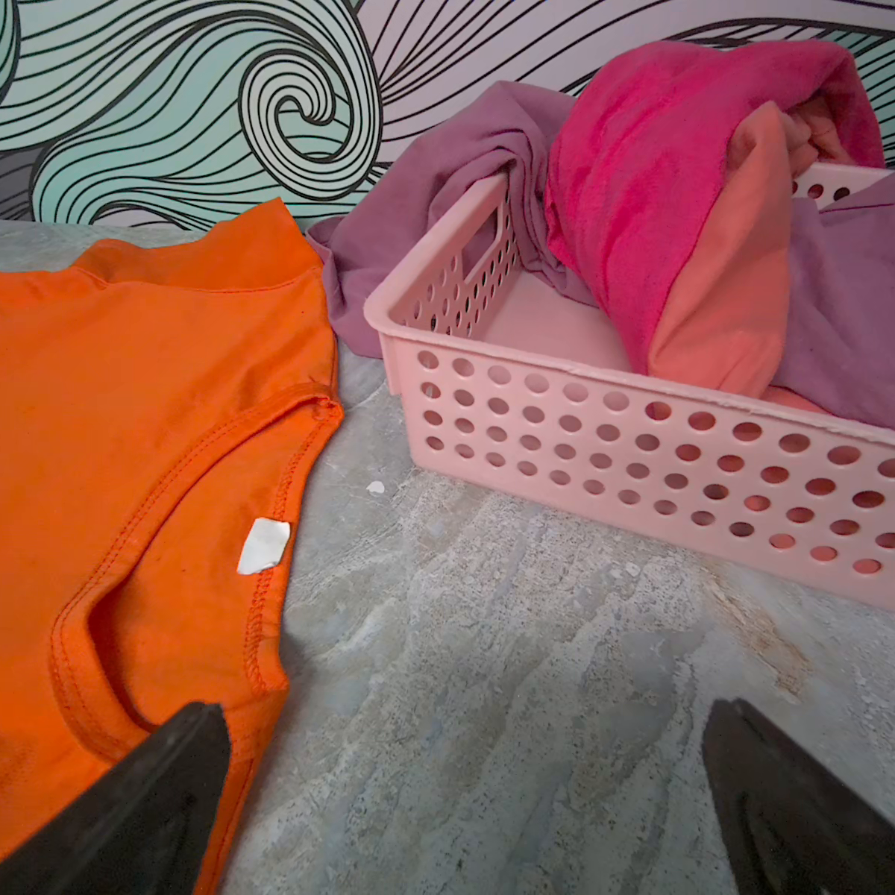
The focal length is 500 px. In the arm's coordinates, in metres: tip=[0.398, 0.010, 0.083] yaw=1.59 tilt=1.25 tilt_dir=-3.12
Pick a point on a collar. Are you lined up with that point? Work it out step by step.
Collar: at (192, 497)
Going straight down, the gripper lands at: (459, 824)
Gap right in the picture ≈ -0.123 m
Gap up in the picture ≈ 0.115 m
Picture right, in the arm's axes = (cos(yaw), sin(yaw)) = (cos(1.59), sin(1.59)) = (-0.019, 1.000)
Picture up, in the arm's axes = (-sin(yaw), cos(yaw)) = (-1.000, -0.019)
Move = gap right × picture right + gap up × picture up = -0.123 × (-0.019, 1.000) + 0.115 × (-1.000, -0.019) = (-0.113, -0.125) m
New position = tip + move = (0.398, 0.010) + (-0.113, -0.125) = (0.285, -0.115) m
Length of the move = √((-0.113)² + (-0.125)²) = 0.169 m
Lined up (within 0.02 m)? 0.169 ≥ 0.02, so no
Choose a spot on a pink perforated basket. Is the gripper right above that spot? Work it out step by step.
Pink perforated basket: at (735, 479)
Going straight down, the gripper lands at: (459, 824)
Gap right in the picture ≈ 0.099 m
Gap up in the picture ≈ 0.086 m
Picture right, in the arm's axes = (cos(yaw), sin(yaw)) = (cos(1.59), sin(1.59)) = (-0.019, 1.000)
Picture up, in the arm's axes = (-sin(yaw), cos(yaw)) = (-1.000, -0.019)
Move = gap right × picture right + gap up × picture up = 0.099 × (-0.019, 1.000) + 0.086 × (-1.000, -0.019) = (-0.088, 0.097) m
New position = tip + move = (0.398, 0.010) + (-0.088, 0.097) = (0.310, 0.107) m
Length of the move = √((-0.088)² + 0.097²) = 0.131 m
Lined up (within 0.02 m)? 0.131 ≥ 0.02, so no
